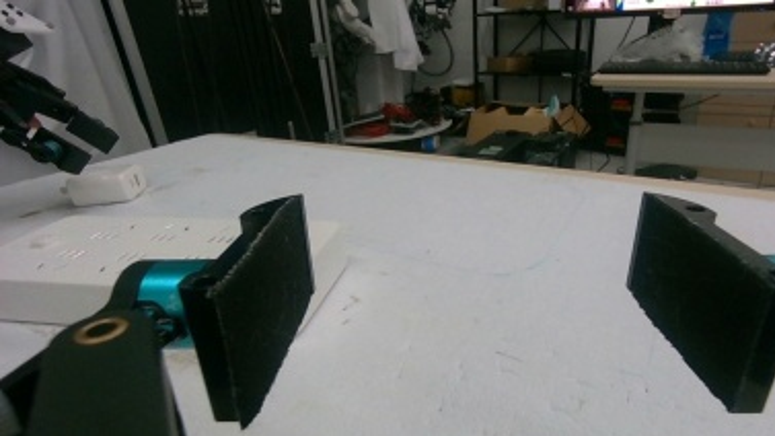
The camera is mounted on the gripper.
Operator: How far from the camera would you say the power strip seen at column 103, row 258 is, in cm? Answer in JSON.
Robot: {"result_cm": 26.4}
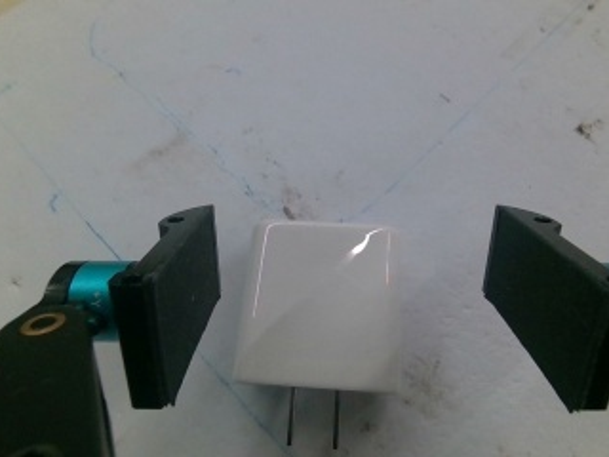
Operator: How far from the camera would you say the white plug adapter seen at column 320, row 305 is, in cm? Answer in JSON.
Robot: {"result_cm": 11.7}
